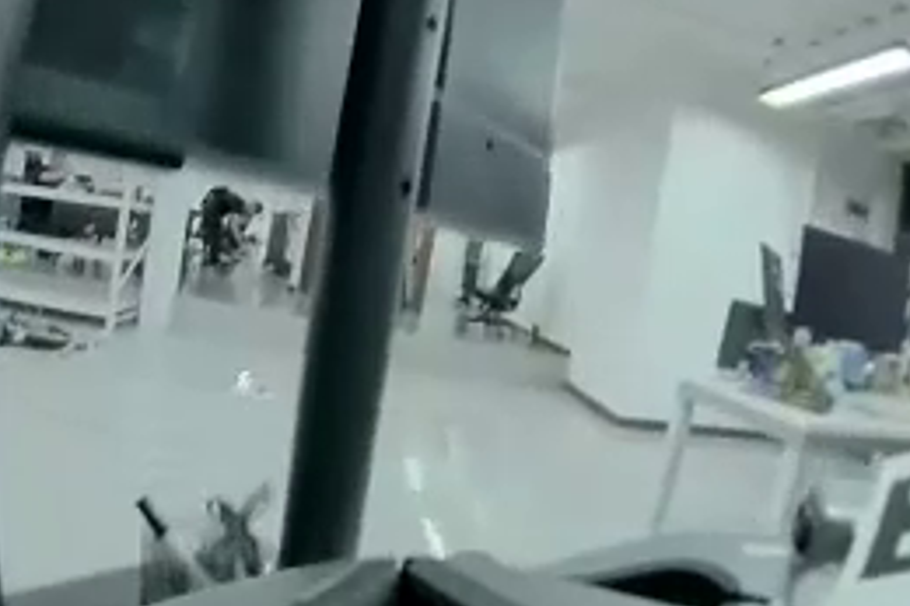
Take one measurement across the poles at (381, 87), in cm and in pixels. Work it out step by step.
Real size: about 4.8 cm
Endpoints: (349, 82), (435, 96)
Size in the image = sqrt((435 - 349)^2 + (96 - 82)^2) = 87 px
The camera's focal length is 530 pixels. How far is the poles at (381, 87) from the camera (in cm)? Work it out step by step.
Depth = focal length * real size / size in the image = 530 * 4.8 / 87 = 29.2 cm
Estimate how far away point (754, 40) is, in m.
2.899
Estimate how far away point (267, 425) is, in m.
2.502
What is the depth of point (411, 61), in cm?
27.1
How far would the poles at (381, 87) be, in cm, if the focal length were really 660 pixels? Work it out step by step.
Depth = focal length * real size / size in the image = 660 * 4.8 / 87 = 36.4 cm
